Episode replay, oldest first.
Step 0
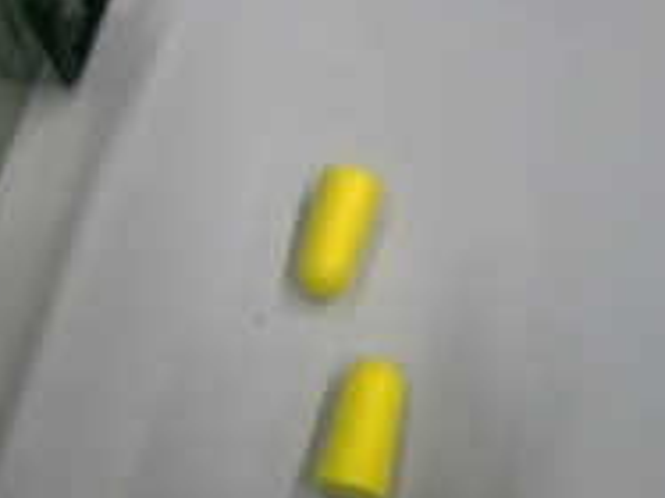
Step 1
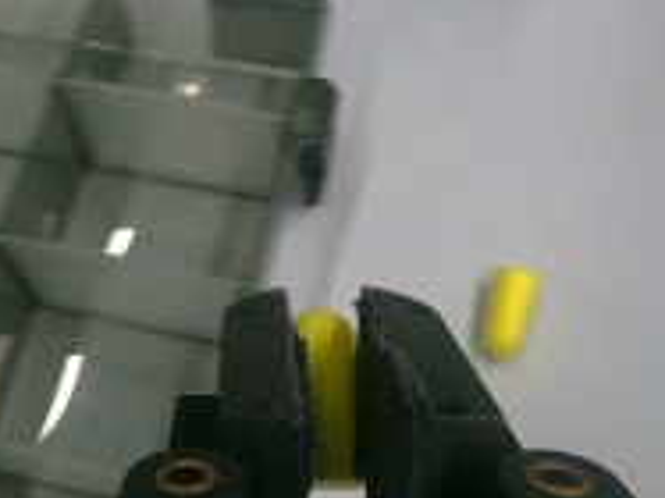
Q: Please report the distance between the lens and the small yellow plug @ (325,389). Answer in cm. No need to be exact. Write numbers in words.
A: nine centimetres
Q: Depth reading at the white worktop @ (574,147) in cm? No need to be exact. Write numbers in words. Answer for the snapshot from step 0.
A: seventeen centimetres
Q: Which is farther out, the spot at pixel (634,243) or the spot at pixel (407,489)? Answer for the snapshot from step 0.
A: the spot at pixel (634,243)
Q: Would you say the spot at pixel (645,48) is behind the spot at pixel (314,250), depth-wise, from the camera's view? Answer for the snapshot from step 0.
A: yes
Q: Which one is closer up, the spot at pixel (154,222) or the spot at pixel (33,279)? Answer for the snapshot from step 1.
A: the spot at pixel (33,279)
